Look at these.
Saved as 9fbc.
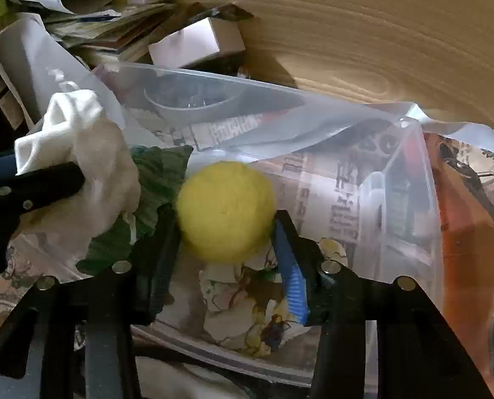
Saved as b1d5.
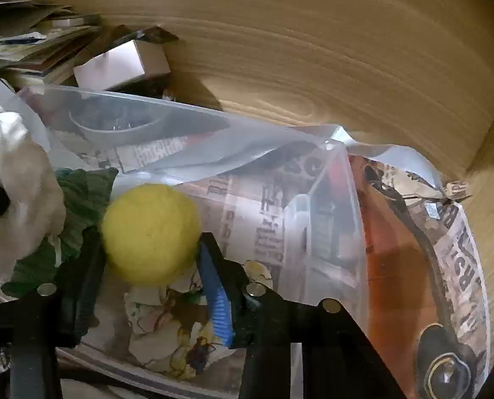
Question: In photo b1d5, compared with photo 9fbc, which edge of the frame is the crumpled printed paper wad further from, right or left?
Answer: right

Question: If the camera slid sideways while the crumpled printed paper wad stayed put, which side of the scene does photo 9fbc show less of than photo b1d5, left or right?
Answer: right

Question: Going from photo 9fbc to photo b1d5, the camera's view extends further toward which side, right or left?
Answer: right

